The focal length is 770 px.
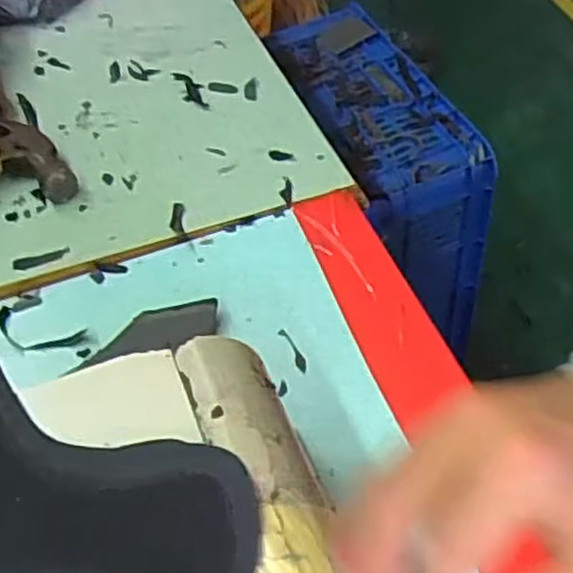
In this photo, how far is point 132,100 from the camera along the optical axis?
0.764 meters

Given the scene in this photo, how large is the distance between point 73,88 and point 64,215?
0.609 ft

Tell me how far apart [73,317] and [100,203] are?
11.9cm

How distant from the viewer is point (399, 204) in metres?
0.970

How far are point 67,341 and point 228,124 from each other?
265 millimetres

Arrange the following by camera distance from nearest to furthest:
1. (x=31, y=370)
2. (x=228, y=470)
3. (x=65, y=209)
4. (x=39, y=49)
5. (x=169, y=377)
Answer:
(x=228, y=470), (x=169, y=377), (x=31, y=370), (x=65, y=209), (x=39, y=49)

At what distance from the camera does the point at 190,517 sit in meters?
0.317

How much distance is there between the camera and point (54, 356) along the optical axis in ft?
1.888

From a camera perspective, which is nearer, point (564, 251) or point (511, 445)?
point (511, 445)

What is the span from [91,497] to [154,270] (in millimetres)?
310

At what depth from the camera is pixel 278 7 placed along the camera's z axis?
2.112 m

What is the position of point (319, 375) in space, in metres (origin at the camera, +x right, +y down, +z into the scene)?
(0.023, 0.062, 0.537)

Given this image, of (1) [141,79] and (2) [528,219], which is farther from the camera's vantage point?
(2) [528,219]

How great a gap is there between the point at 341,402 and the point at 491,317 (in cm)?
103.7

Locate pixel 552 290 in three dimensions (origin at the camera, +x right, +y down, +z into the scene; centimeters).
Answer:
(54.5, 0.8, 155.2)

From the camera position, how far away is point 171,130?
0.727m

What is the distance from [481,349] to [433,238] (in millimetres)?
464

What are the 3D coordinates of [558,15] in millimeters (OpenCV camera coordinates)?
(821, -818, 2317)

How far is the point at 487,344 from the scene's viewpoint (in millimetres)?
1449

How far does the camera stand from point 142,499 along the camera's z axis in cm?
32.4

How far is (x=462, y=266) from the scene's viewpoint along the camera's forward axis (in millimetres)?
1108

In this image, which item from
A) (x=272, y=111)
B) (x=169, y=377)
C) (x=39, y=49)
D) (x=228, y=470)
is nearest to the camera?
(x=228, y=470)

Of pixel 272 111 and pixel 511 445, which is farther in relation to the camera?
pixel 272 111
